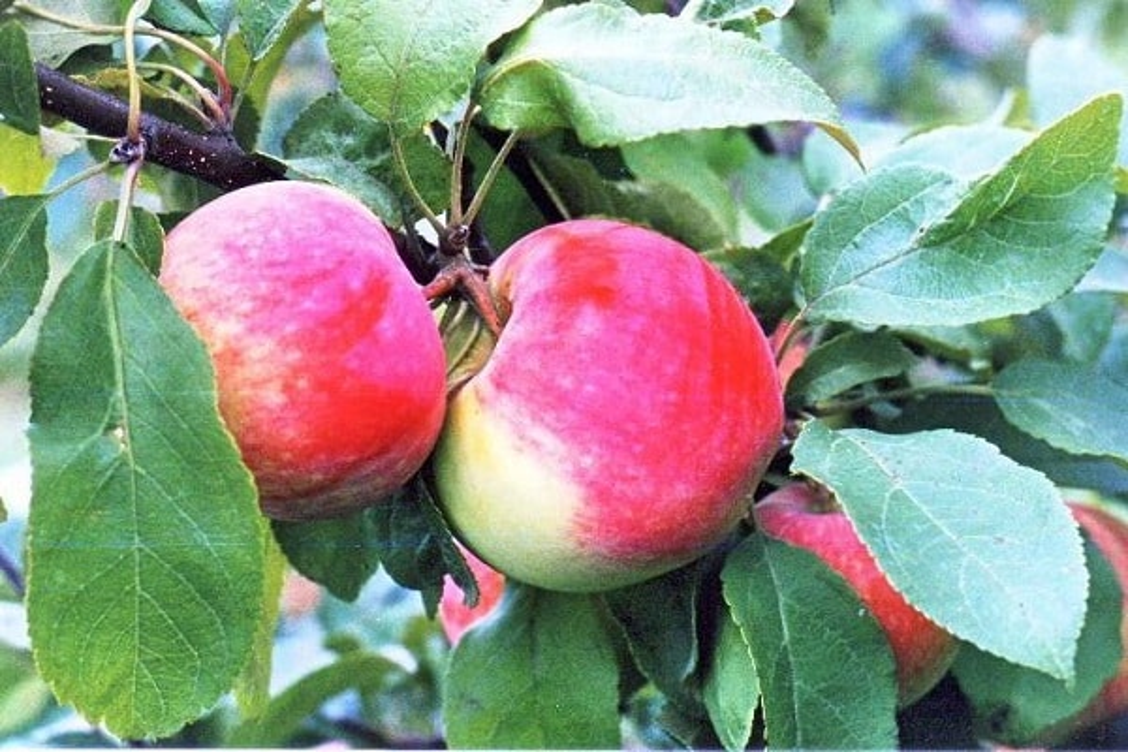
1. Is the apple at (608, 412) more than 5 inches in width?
No
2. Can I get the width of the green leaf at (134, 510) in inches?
1.6
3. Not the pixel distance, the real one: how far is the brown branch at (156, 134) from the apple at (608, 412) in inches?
4.2
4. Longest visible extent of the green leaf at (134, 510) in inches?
3.6
